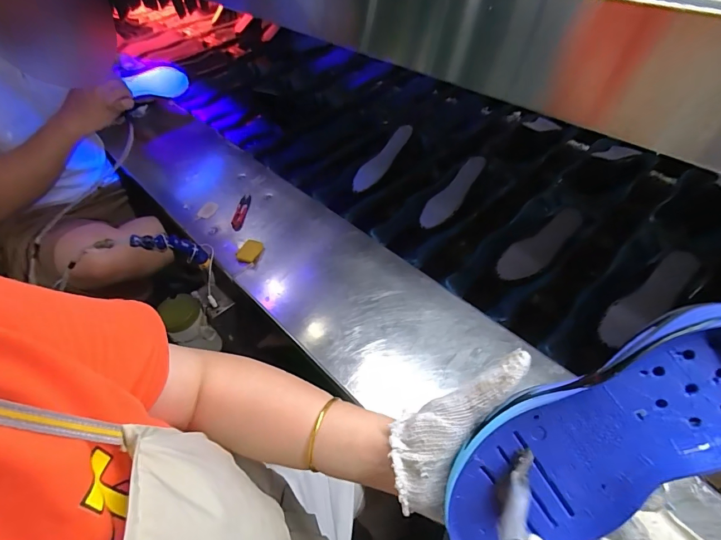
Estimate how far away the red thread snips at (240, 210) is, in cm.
79.5
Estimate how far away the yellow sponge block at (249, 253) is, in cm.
70.9
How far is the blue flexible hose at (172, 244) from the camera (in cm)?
65.5
